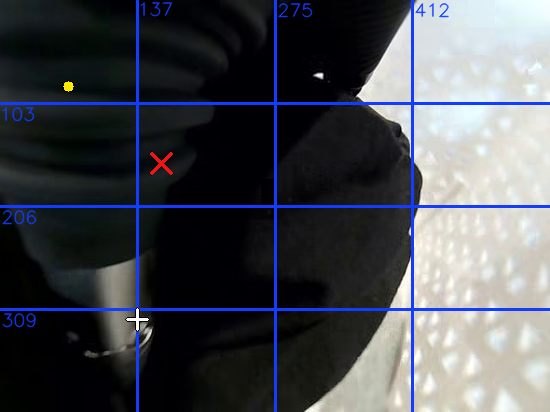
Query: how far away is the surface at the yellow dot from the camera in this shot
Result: 3.9 cm
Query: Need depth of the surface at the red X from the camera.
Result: 5.3 cm
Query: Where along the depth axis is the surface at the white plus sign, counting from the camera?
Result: 6.9 cm
